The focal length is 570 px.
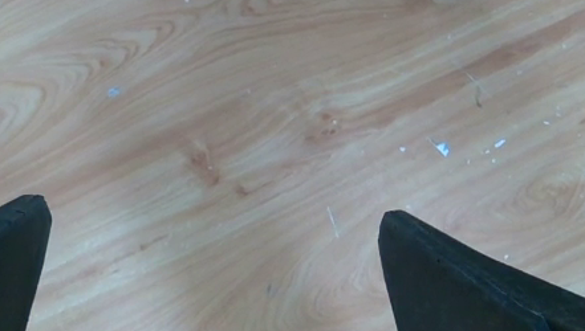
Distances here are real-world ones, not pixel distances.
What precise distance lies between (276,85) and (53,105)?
0.507 ft

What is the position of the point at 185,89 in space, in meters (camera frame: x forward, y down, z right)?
(0.390, -0.053, -0.075)

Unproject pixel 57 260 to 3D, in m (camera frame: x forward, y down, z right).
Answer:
(0.367, 0.064, -0.157)

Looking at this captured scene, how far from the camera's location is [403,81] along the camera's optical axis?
418 mm

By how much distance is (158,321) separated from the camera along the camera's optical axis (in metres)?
0.377

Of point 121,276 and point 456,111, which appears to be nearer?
point 121,276

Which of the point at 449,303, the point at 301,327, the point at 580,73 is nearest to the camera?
the point at 449,303

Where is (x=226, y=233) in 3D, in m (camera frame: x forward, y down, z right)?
(0.389, 0.046, -0.046)

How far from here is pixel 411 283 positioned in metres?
0.130

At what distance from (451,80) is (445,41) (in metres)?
0.028

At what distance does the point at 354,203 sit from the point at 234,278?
98 mm

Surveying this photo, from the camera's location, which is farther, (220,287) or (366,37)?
(366,37)

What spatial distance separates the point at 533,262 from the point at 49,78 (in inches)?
14.15

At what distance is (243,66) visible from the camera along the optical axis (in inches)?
15.68

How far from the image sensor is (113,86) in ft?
1.250

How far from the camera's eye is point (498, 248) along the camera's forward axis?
422 mm

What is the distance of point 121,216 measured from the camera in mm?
377

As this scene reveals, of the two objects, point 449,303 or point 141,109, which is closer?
point 449,303

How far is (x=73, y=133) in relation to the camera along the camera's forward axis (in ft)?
1.228

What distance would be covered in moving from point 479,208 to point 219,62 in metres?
0.208

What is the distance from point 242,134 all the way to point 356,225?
100 millimetres

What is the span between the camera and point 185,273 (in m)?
0.382

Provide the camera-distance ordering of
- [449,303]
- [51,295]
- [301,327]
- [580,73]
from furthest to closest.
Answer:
[580,73]
[301,327]
[51,295]
[449,303]
